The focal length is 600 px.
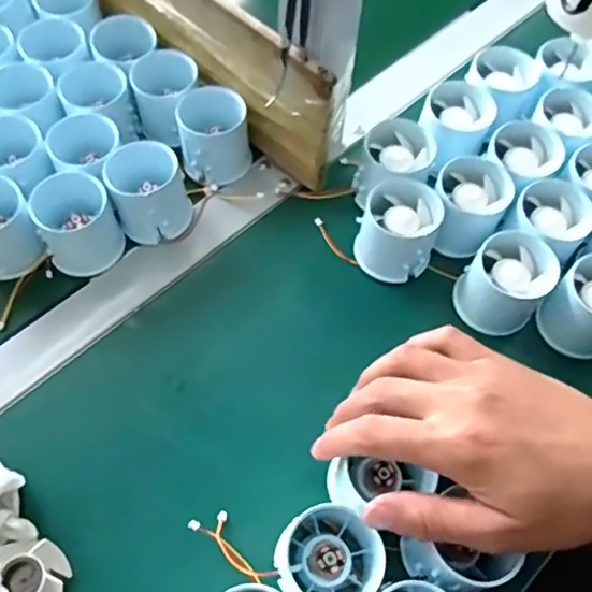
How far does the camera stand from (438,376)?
0.326 m

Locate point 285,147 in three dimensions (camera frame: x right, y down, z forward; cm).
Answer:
(-0.8, -11.1, 46.4)

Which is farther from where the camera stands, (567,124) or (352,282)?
(567,124)

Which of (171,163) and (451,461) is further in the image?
(171,163)

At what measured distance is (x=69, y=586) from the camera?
1.078ft

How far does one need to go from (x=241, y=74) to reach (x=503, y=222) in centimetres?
21.8

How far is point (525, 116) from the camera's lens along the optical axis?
1.544 feet

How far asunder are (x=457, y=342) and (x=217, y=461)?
0.166 m

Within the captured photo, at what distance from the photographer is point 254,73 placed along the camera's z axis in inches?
17.53

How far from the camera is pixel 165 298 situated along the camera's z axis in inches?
16.72

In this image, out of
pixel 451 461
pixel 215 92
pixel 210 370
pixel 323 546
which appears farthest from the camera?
pixel 215 92

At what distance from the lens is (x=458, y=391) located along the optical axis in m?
0.304

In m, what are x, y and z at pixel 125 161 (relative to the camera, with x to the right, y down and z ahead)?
(-0.121, -0.094, 0.430)

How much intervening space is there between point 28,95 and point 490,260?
37.6cm

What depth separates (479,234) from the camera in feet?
1.406

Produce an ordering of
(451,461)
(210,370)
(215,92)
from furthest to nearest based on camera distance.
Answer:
(215,92) → (210,370) → (451,461)

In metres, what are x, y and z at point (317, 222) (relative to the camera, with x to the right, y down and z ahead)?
(0.016, -0.055, 0.465)

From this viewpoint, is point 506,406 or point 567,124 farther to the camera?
point 567,124

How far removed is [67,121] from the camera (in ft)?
1.482

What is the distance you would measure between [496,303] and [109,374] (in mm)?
255

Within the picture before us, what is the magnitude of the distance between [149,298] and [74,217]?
7.6 centimetres

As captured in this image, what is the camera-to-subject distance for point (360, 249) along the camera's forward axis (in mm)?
441

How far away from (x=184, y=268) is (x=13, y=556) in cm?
21.6
